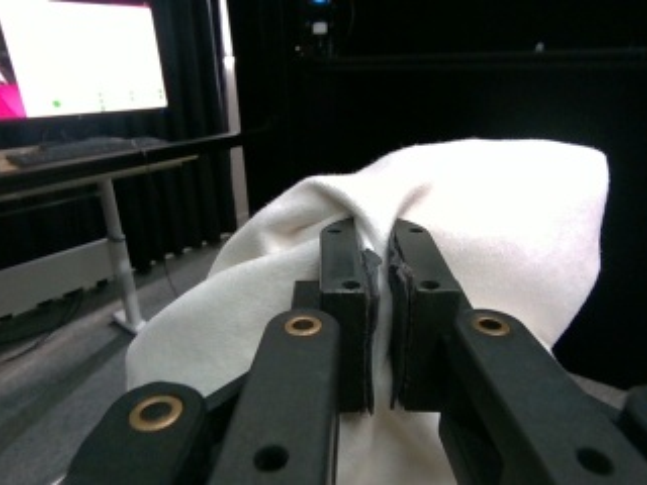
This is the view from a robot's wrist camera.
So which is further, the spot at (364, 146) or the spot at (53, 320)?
the spot at (53, 320)
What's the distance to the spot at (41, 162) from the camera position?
1.15 metres
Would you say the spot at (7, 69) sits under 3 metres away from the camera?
yep
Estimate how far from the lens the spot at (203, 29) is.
2.28 metres
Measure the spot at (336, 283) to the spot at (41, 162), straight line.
1.31 metres
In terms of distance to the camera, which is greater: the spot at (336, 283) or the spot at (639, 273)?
the spot at (639, 273)
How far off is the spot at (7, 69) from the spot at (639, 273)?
1.76 metres
